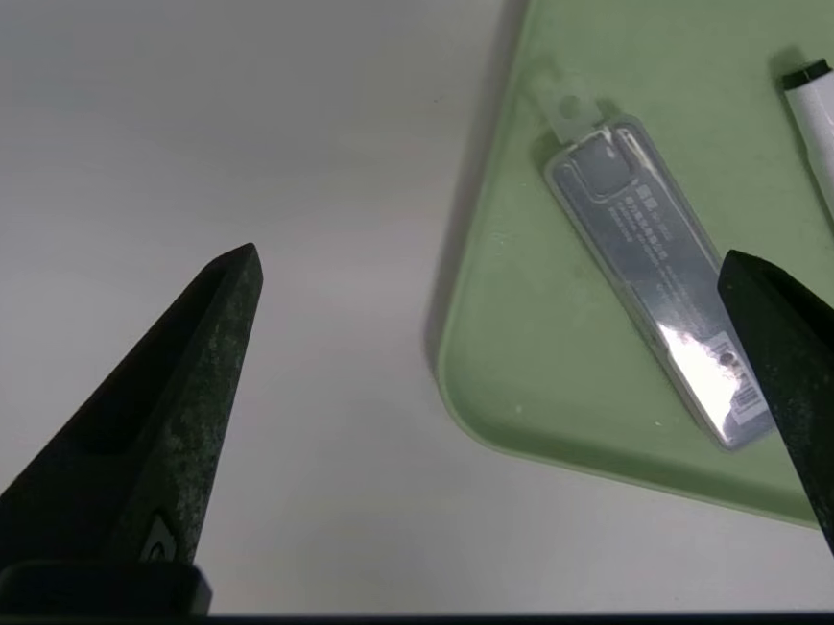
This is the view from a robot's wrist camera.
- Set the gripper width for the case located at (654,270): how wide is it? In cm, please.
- A gripper closing on the case located at (654,270) needs an opening of about 4 centimeters.
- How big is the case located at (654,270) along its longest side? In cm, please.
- The true length of the case located at (654,270), not its pixel size, is 13 centimeters.
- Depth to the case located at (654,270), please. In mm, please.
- Measured from the camera, the case located at (654,270) is 215 millimeters away.
